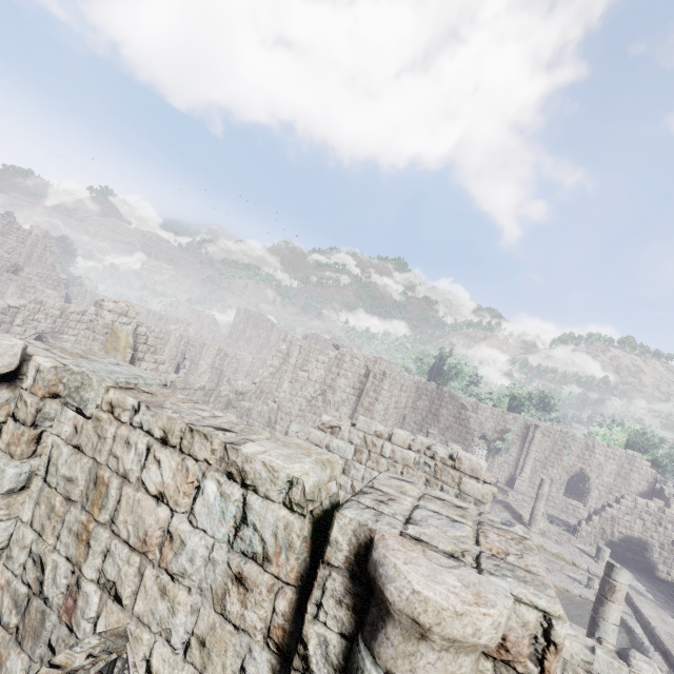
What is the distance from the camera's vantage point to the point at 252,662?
8.02ft

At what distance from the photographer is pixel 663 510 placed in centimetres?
2061

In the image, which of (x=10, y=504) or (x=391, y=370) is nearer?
(x=10, y=504)

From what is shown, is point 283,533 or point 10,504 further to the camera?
point 10,504

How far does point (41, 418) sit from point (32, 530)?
1.15 metres

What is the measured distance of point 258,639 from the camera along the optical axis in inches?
96.7

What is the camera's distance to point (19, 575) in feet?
11.4

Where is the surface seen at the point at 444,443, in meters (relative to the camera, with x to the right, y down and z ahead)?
(8.47, 8.39, 26.45)

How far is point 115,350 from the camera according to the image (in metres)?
14.3

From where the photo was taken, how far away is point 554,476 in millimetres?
30984

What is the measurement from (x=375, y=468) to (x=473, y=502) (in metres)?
2.43

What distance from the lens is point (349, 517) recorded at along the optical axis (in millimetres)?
2133

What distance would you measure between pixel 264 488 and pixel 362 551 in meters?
0.93

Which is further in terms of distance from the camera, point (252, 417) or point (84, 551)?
point (252, 417)

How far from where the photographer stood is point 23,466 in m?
3.52

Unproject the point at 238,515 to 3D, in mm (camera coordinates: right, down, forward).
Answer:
(-783, 1419, 2680)

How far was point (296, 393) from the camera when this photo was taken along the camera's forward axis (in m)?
21.5

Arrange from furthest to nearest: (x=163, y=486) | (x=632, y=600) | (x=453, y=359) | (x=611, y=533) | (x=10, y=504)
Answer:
(x=453, y=359) → (x=611, y=533) → (x=632, y=600) → (x=10, y=504) → (x=163, y=486)

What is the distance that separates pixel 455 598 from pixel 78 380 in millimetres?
3996

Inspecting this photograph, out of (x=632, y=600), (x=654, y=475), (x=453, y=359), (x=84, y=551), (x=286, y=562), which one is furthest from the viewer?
(x=453, y=359)

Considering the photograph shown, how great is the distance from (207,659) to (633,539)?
28.5 metres

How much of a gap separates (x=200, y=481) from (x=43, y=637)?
234 centimetres

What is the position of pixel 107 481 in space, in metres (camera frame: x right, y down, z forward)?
(-2.22, 1.40, 3.27)
